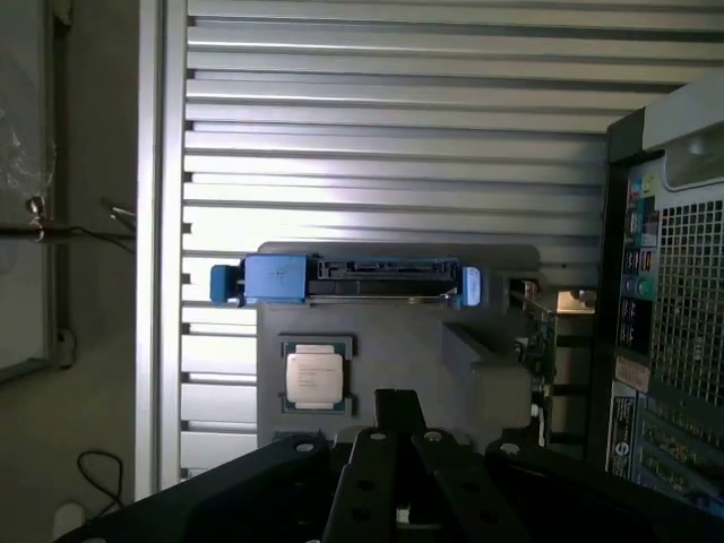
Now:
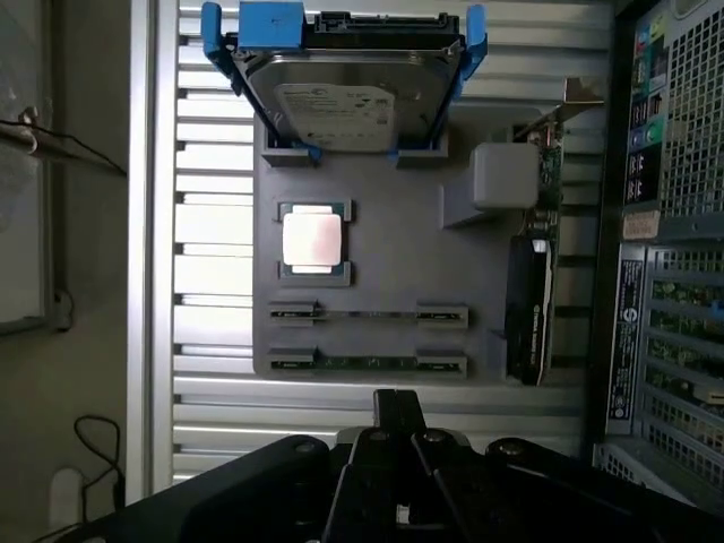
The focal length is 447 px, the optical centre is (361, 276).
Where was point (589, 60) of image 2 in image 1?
[584, 196]
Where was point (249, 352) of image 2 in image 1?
hidden
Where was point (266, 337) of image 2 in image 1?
hidden
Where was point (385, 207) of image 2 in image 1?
[385, 342]
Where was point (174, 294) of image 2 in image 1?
[181, 420]
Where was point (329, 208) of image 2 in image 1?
[331, 348]
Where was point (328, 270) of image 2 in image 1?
[330, 407]
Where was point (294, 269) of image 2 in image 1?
[297, 405]
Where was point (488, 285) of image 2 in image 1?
[484, 417]
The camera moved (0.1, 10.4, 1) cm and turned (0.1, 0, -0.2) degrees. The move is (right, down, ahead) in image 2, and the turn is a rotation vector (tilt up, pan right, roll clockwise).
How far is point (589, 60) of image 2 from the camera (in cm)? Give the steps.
In image 1: (584, 196)
Lens distortion: small
Corrected for the turn = (584, 196) rotated by (-0.1, 0, 0.2) degrees = (584, 198)
Disparity in y = 198 - 60 = 138 px
Pixels from centre = 198 - 276 = -78 px
Depth = (focal length × move down - pixels from centre × move ahead) / disparity = (447 × 10.4 - (-78) × 1) / 138 = (4648.8 - (-78)) / 138 = 4726.8 / 138 = 34.3 cm
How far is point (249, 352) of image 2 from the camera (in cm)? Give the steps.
In image 1: hidden, so can't triangulate
Depth ≈ 35.3 cm
